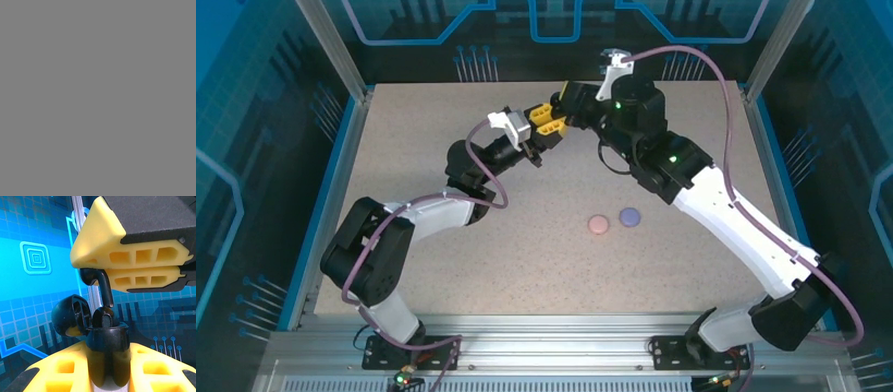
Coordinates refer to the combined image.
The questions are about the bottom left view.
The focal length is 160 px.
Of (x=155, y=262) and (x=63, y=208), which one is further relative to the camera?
(x=63, y=208)

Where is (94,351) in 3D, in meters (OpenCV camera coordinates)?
(-0.001, 0.023, 0.064)

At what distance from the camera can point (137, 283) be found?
0.105 m

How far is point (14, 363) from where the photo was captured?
1.571 feet

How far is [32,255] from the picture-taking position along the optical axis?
0.577m

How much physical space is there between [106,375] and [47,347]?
56.6 centimetres

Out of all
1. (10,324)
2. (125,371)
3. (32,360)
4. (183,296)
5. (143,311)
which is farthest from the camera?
(143,311)

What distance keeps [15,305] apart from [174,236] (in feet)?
1.735

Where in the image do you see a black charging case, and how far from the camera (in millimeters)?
(107, 339), 63 millimeters

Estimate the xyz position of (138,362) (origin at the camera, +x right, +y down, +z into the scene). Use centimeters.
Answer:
(1.7, 2.8, 6.4)

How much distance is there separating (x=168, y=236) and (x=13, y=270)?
539 mm

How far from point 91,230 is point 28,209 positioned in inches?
24.49

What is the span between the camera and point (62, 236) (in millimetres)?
709

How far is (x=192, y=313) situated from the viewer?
1.937 ft

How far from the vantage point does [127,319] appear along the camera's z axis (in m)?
0.746

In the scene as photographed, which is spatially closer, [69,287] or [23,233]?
[23,233]

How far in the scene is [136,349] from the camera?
0.251 feet

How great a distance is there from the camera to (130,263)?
8.4 centimetres
